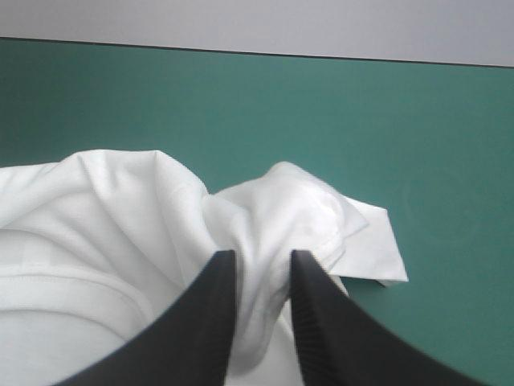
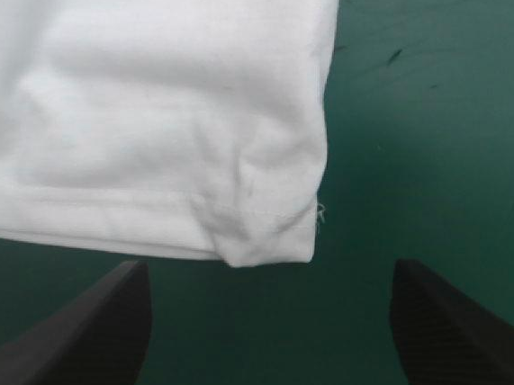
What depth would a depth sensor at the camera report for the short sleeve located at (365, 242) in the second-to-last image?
276 millimetres.
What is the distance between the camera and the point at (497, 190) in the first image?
318 millimetres.
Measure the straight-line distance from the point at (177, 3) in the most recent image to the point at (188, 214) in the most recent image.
75 millimetres.
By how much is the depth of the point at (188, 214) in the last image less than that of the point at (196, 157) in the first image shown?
111 millimetres.
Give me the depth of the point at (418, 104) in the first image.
338 millimetres.
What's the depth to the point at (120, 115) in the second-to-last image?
283 millimetres.
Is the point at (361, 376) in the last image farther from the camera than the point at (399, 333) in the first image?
Nope.
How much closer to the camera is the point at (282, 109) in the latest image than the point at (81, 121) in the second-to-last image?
121 millimetres.
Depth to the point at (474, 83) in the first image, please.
358 millimetres.
